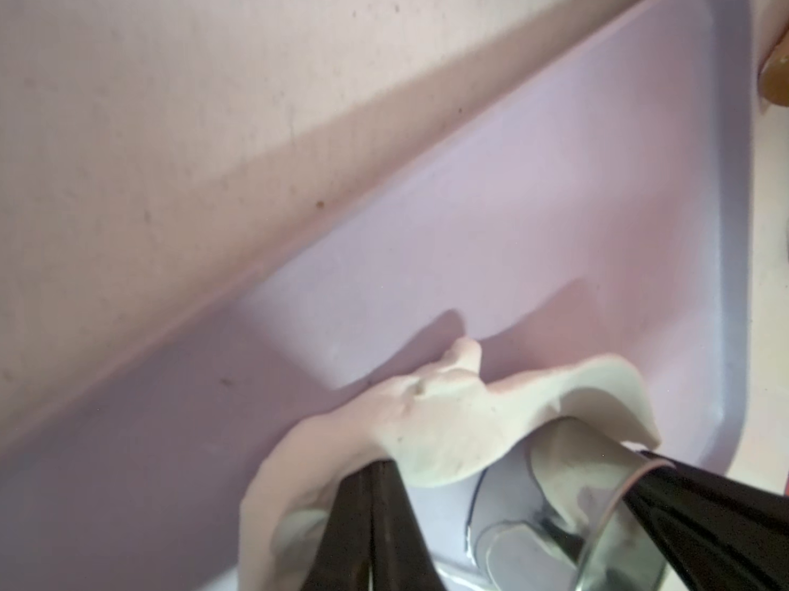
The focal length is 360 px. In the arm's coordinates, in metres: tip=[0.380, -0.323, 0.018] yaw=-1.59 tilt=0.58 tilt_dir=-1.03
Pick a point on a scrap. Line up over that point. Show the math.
Scrap: pixel (436, 424)
Where the gripper would land: (361, 468)
Offset right in the image ~ 0.021 m
Offset up in the image ~ 0.010 m
Image right, in the arm's axes = (cos(yaw), sin(yaw)) = (cos(-1.59), sin(-1.59)) = (-0.019, -1.000)
Image up, in the arm's axes = (-sin(yaw), cos(yaw)) = (1.000, -0.019)
Move = offset right * image right + offset up * image up = 0.021 * (-0.019, -1.000) + 0.010 * (1.000, -0.019) = (0.010, -0.021) m
New position = tip + move = (0.380, -0.323) + (0.010, -0.021) = (0.390, -0.344) m
Distance to move = sqrt(0.010**2 + (-0.021)**2) = 0.023 m
Lined up already (within 0.02 m)? 0.023 >= 0.02, so no
